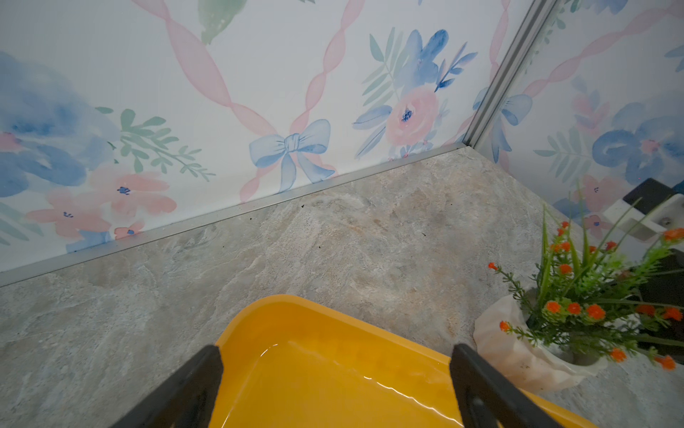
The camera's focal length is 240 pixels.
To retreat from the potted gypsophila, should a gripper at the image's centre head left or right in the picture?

Left.

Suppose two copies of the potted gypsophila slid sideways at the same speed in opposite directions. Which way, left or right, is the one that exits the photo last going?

Left.

